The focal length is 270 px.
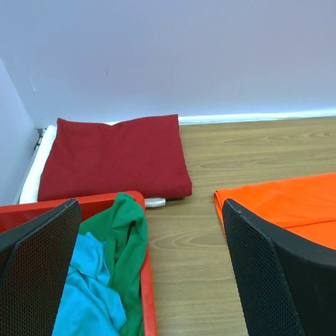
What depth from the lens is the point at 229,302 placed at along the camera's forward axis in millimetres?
380

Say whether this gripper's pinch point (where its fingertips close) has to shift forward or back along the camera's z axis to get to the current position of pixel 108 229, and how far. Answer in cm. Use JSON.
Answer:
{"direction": "forward", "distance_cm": 22.7}

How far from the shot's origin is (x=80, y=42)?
55.3cm

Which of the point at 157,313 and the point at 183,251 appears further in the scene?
the point at 183,251

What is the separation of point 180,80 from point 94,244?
405 mm

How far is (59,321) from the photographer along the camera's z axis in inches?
12.51

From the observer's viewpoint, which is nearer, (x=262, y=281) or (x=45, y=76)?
(x=262, y=281)

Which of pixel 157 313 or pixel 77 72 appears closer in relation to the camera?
pixel 157 313

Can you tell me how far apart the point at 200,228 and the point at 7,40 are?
527 mm

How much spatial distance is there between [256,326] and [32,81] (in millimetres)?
660

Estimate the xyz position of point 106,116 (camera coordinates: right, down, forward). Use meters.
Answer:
(-0.153, -0.129, 0.676)

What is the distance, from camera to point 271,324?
0.283 ft

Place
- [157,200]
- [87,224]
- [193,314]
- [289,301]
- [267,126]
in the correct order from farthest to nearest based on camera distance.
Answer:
1. [267,126]
2. [157,200]
3. [87,224]
4. [193,314]
5. [289,301]

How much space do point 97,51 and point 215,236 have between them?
0.436 meters

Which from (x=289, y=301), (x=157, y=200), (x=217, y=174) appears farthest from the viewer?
(x=217, y=174)

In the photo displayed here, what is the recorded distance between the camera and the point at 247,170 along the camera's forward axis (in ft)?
1.805

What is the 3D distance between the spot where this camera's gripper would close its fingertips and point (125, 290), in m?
0.237

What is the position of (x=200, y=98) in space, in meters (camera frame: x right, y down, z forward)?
(0.077, -0.164, 0.651)

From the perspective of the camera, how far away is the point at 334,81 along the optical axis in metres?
0.631

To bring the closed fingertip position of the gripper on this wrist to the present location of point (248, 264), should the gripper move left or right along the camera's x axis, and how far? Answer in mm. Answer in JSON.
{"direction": "right", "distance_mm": 42}

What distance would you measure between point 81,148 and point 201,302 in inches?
14.04

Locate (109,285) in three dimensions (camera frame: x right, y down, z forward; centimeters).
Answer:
(-7.7, 15.5, 35.5)

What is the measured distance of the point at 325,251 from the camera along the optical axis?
0.079m

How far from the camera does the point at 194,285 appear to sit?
398 millimetres

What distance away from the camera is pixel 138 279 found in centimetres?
33.2

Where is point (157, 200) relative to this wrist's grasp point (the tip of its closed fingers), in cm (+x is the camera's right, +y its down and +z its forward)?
(-0.9, 3.7, 33.4)

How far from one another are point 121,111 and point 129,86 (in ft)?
0.234
